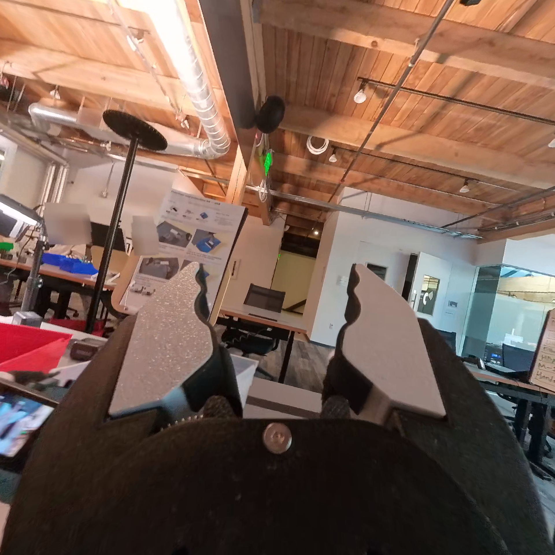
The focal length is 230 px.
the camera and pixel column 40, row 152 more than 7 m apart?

no

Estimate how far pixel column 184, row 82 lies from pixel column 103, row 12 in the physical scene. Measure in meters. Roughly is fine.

1.50 m

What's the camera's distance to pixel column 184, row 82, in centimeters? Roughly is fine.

211 cm

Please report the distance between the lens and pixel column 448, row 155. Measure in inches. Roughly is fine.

121 in

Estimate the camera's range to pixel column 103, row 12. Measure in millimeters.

2471 mm

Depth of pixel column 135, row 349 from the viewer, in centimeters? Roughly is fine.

7 cm

